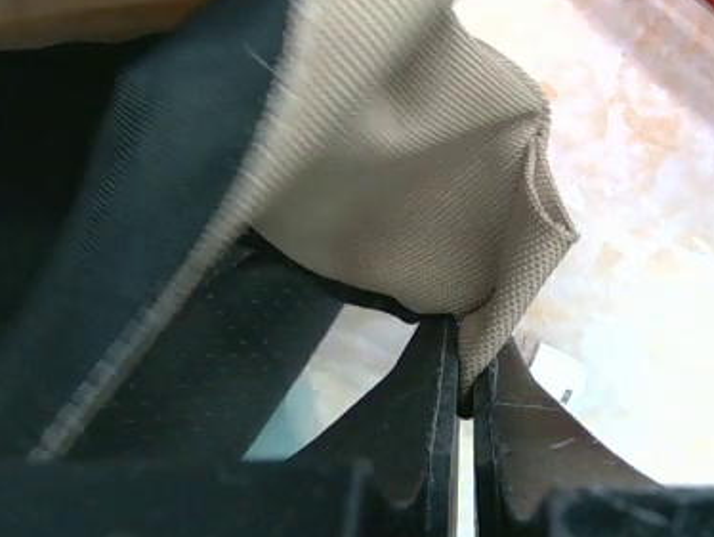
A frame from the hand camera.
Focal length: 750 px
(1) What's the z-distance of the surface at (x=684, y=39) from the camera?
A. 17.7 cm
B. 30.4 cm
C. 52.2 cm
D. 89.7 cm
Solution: C
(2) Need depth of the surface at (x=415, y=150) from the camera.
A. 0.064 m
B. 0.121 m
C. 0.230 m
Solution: B
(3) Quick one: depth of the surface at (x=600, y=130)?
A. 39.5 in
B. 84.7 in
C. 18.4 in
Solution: C
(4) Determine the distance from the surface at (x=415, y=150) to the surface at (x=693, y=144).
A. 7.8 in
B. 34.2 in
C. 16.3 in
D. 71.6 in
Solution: C
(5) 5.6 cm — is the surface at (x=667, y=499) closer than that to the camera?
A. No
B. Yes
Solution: B
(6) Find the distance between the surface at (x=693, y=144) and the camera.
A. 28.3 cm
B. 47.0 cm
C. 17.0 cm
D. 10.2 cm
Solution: B
